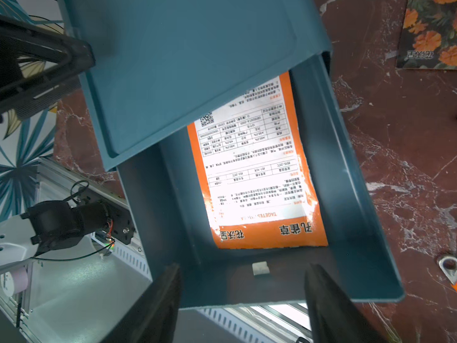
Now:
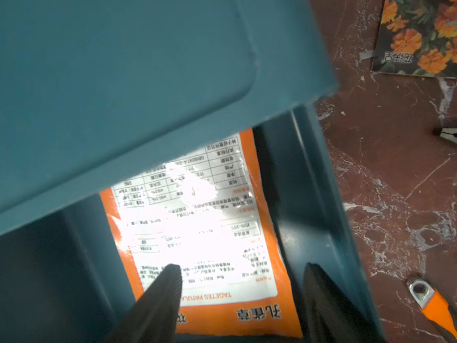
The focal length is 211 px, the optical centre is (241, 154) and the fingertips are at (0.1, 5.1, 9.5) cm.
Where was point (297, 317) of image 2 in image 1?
[324, 231]
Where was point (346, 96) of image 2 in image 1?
[373, 89]
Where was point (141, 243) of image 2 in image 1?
[216, 180]
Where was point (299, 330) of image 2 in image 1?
[325, 241]
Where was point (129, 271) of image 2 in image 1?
[206, 201]
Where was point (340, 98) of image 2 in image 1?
[368, 91]
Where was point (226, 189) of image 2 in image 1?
[274, 138]
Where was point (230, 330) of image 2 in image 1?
[274, 243]
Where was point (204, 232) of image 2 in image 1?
[258, 169]
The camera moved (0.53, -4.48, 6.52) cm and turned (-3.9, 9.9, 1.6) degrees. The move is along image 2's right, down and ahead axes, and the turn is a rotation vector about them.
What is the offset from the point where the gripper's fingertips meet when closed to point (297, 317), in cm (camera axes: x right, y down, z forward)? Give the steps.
Match in image 1: (324, 231)
Lens distortion: small
With the camera's turn undone = (324, 231) rotated by (3.9, -9.9, -1.6) degrees = (285, 210)
Shift in y = 210 - 317 = -107 px
Pixels from centre = 210 - 154 = 56 px
Depth = (focal length * move down - pixels from centre * move ahead) / shift = (211 * (-4.48) - 56 * 6.52) / (-107) = (-945.28 - 365.12) / (-107) = -1310.4 / (-107) = 12.2 cm
Right of the camera ~ 3.3 cm
Down from the camera ~ 8.8 cm
Offset = (right, down, depth) - fingertips = (3.3, 8.8, 12.2) - (0.1, 5.1, 9.5) = (3.2, 3.7, 2.7) cm
Would the fingertips close on that exact spot? no
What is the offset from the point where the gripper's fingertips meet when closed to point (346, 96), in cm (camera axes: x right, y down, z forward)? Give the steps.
Match in image 1: (373, 89)
Lens distortion: small, but non-square pixels can throw off triangulation
Estimated depth ~ 24.6 cm
Right of the camera ~ 12.2 cm
Down from the camera ~ -6.3 cm
Offset = (right, down, depth) - fingertips = (12.2, -6.3, 24.6) - (0.1, 5.1, 9.5) = (12.1, -11.4, 15.1) cm
Would the fingertips close on that exact spot? no
